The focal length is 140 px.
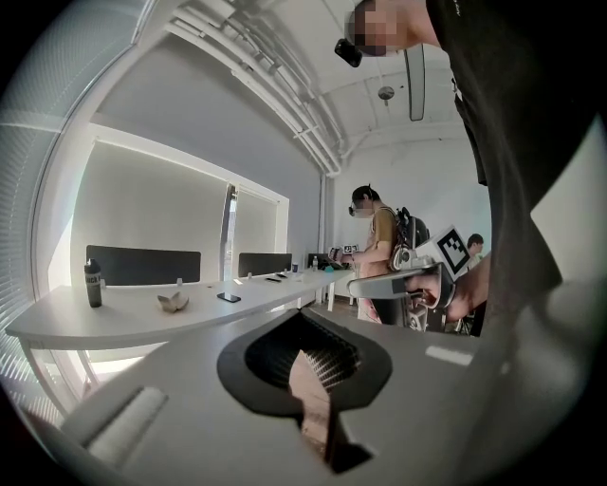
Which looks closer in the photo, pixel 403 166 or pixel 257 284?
pixel 257 284

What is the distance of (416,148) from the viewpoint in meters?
2.206

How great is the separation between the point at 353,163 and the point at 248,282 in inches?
125.93

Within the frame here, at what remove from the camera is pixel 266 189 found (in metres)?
1.656

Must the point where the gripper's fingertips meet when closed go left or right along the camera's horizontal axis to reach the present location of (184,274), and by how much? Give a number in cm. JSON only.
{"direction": "left", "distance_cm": 84.3}

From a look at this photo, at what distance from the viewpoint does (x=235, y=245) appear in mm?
1464

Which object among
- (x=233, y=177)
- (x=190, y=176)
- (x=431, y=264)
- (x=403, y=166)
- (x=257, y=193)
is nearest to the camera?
(x=431, y=264)

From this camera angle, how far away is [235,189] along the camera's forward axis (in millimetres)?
1456

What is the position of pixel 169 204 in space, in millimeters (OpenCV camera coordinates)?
(-1059, -286, 889)

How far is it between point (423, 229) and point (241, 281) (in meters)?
1.468

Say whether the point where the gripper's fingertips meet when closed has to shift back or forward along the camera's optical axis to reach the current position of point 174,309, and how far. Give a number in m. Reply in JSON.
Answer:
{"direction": "forward", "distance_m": 0.373}

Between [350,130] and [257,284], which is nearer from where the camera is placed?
[257,284]

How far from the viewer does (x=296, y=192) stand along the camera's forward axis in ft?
7.165

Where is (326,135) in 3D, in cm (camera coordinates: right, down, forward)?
(45.1, -189.5, 223.1)

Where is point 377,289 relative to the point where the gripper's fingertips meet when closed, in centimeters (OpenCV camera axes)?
(10.2, 1.9, 7.9)

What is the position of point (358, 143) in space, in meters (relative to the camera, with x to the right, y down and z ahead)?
(1.276, -2.152, 2.723)

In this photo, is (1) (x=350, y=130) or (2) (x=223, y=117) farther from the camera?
(1) (x=350, y=130)

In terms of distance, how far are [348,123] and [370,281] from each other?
11.273 ft

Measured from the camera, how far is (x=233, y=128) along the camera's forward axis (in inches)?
47.61

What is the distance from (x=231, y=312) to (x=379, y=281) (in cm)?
66.1

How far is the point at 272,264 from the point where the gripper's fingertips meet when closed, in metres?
1.520

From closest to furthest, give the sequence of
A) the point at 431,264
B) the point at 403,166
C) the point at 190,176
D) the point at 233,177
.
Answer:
the point at 431,264 → the point at 190,176 → the point at 233,177 → the point at 403,166

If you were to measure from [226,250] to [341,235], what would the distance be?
229.2 cm

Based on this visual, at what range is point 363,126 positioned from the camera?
2422 millimetres

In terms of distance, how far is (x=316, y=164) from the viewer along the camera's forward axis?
9.069 feet

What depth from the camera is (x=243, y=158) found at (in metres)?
1.346

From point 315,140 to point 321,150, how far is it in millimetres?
257
